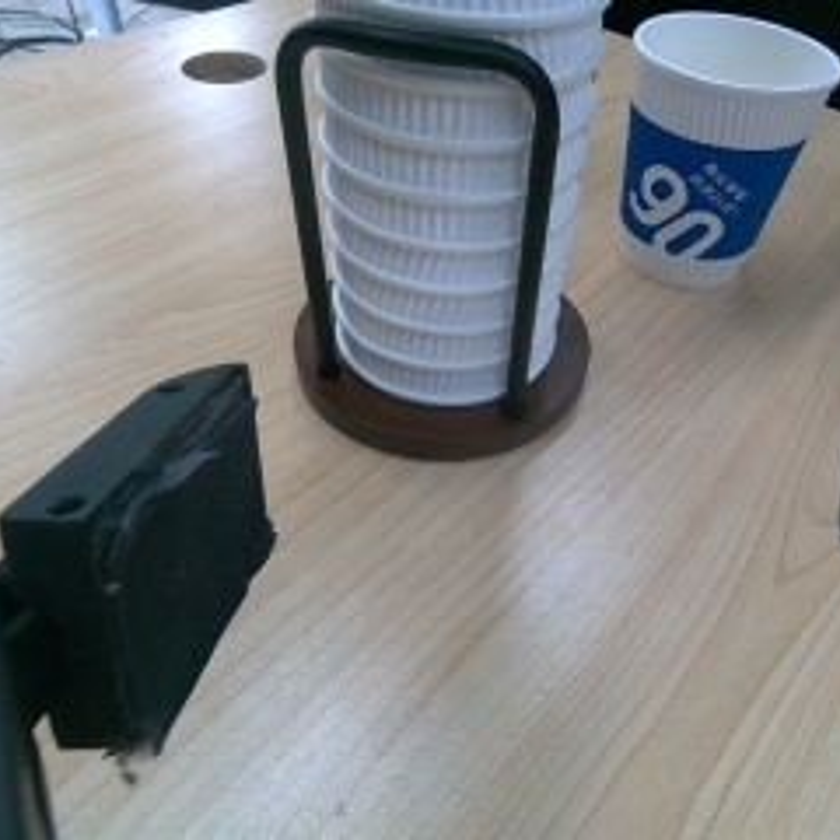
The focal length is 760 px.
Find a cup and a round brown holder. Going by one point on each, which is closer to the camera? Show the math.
Cup: pixel (736, 127), depth ≈ 27.3 cm
Round brown holder: pixel (432, 432), depth ≈ 24.6 cm
Compare the depths: 24.6 < 27.3
Closer: round brown holder
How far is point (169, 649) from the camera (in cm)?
7.9
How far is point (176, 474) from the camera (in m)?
0.08
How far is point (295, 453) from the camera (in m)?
0.25
